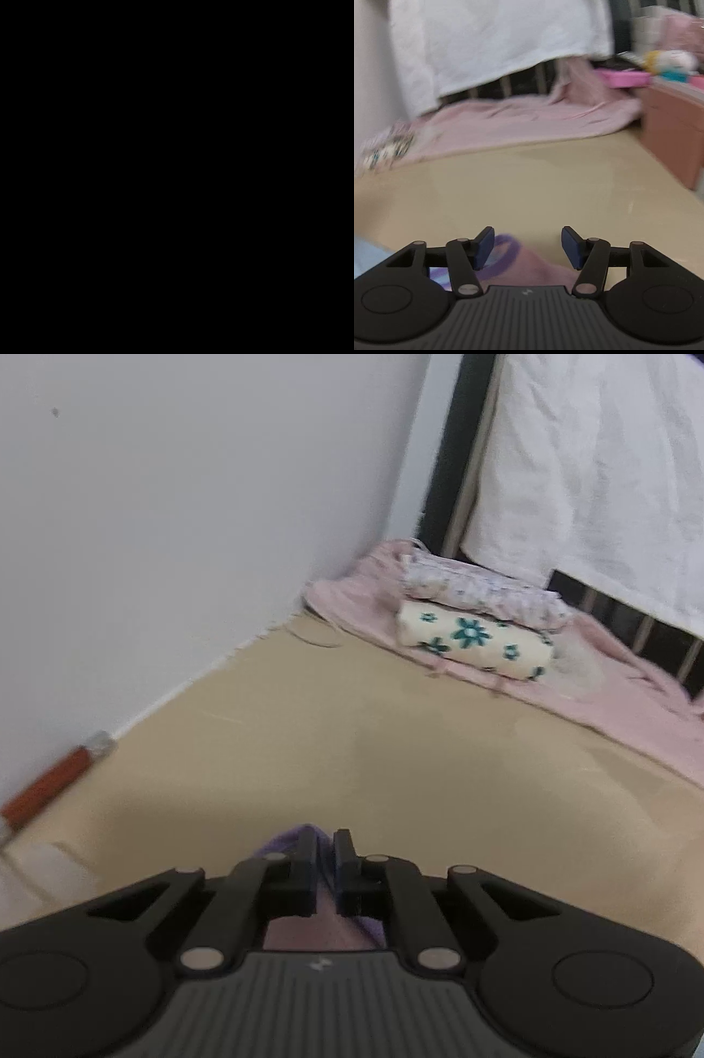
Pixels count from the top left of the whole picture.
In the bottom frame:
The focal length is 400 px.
Prompt: What's the distance from my viewpoint to the surface at (426, 897)? Reply in plain English.
Response: Somewhere near 77 millimetres.

Prompt: What's the distance from my viewpoint to the surface at (164, 848)? Reply in plain English.
Response: Somewhere near 150 millimetres.

Prompt: What's the distance from my viewpoint to the surface at (443, 524)? Reply in plain English.
Response: Somewhere near 679 millimetres.

Prompt: What's the distance from my viewpoint to the surface at (513, 572)? Reply in plain English.
Response: Somewhere near 568 millimetres.

Prompt: What's the distance from my viewpoint to the surface at (622, 698)? Reply in plain English.
Response: Somewhere near 438 millimetres.

Prompt: What's the distance from my viewpoint to the surface at (561, 538)? Reply in plain English.
Response: Somewhere near 524 millimetres.

Prompt: Find the depth of the surface at (217, 473). Reply in plain English.
Response: Maybe 204 millimetres.

